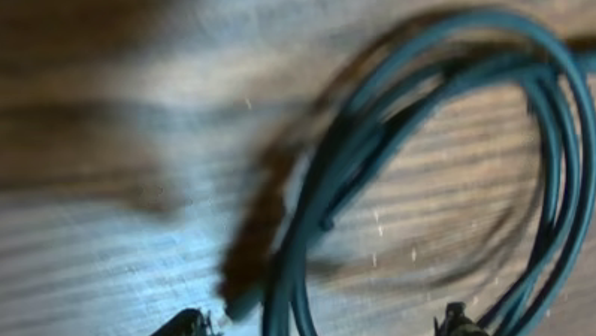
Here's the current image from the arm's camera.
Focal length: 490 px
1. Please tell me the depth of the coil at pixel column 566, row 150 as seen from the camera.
Maybe 13.2 centimetres.
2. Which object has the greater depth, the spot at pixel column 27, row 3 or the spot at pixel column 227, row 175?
The spot at pixel column 227, row 175, by depth.
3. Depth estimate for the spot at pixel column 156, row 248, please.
It's 11.3 centimetres away.
